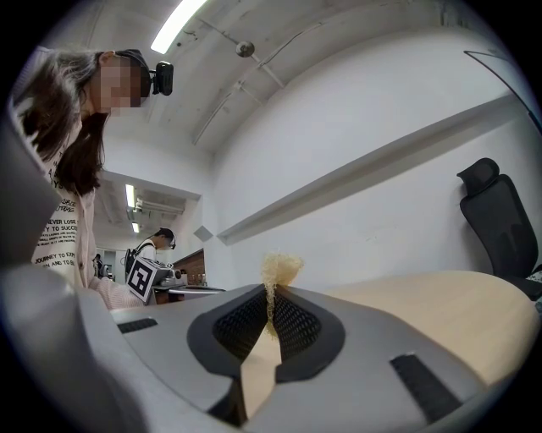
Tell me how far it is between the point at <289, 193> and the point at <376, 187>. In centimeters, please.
59.9 cm.
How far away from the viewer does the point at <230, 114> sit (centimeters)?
148.2 cm.
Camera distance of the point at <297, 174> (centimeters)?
90.6 cm.
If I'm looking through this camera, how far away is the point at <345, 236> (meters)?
0.772 m.
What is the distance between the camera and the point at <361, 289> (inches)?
25.2 in.
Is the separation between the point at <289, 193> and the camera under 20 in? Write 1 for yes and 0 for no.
0
